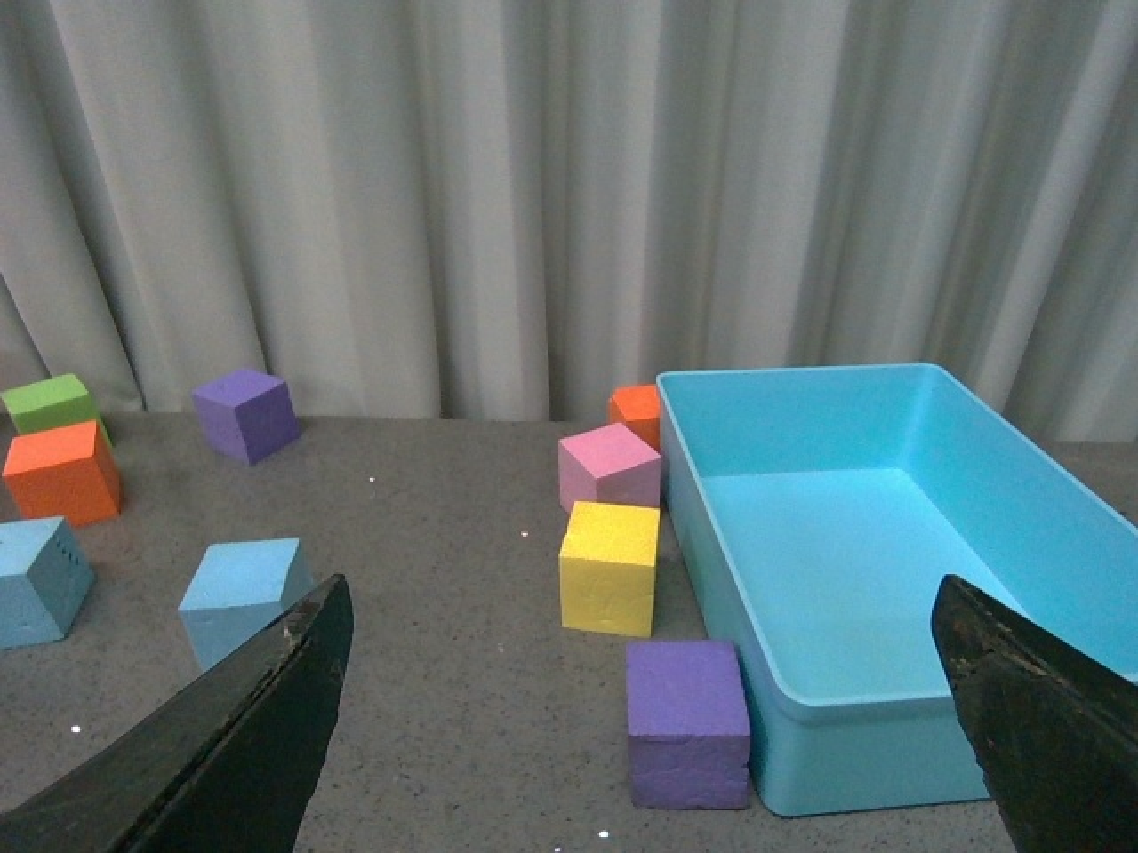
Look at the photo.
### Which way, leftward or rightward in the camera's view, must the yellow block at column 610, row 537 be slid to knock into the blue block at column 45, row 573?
leftward

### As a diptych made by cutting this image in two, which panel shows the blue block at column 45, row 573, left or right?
left

